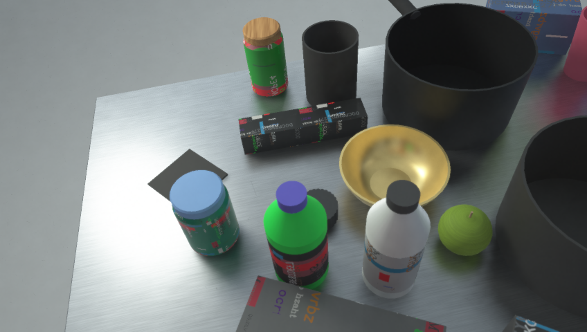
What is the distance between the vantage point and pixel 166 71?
1.813m

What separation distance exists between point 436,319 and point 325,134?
0.973 feet

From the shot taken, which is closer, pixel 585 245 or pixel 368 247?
pixel 368 247

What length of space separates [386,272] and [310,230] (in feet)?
0.311

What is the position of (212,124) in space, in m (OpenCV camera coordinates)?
(-0.129, -0.067, 0.721)

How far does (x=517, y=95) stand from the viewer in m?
0.597

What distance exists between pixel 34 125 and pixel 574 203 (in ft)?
5.658

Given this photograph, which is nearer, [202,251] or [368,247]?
[368,247]

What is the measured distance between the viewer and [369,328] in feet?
1.548

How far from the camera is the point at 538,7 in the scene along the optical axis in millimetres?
725

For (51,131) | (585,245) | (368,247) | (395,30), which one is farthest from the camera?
(51,131)

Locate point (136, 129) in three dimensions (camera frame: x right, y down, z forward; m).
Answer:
(-0.253, -0.059, 0.727)

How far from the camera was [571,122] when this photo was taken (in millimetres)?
520

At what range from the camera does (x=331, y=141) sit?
67.7cm

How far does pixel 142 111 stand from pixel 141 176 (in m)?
0.143

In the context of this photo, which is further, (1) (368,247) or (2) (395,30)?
(2) (395,30)

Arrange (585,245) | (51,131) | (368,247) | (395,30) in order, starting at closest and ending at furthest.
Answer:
(368,247)
(585,245)
(395,30)
(51,131)

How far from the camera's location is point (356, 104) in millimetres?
671

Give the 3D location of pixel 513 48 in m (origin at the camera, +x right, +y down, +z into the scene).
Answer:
(0.323, -0.173, 0.659)

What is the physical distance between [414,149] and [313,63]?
0.190 m

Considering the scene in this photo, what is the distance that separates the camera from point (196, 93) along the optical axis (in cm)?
77.1

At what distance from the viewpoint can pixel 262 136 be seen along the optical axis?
2.130 ft

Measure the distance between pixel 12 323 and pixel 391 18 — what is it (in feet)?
5.665
